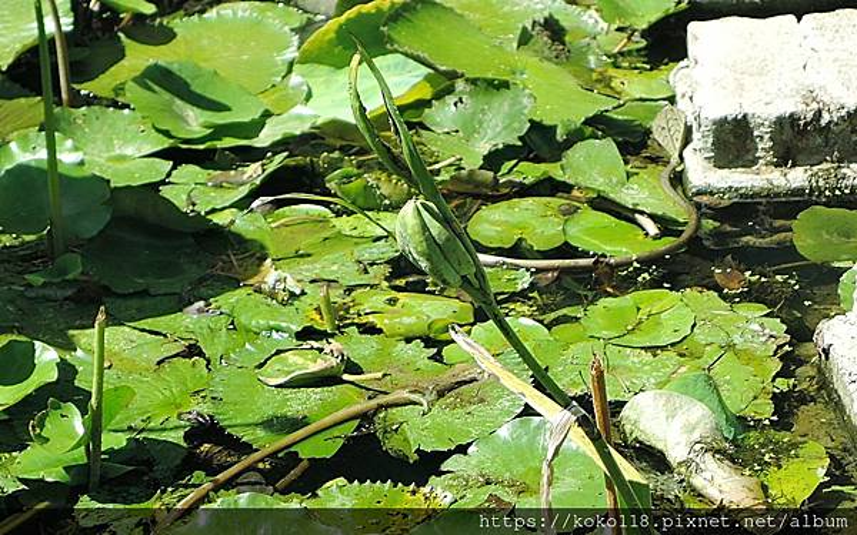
> How far from the camera would you say pixel x=770, y=301 is, in cm?
It's 157 centimeters away.
> From the camera, how far is the plant stem at x=97, y=401, in cm?
Close to 132 centimeters.
> Looking at this photo, what's the depth of the green lily pad at x=523, y=470, in cm?
133 centimeters, roughly.
> How far away does the green seed pod at x=432, y=244 sit from the point where this was shot, in cm?
98 centimeters from the camera.
> Looking at this photo, what's the depth of pixel x=327, y=368, in cm?
Maybe 149 centimeters.
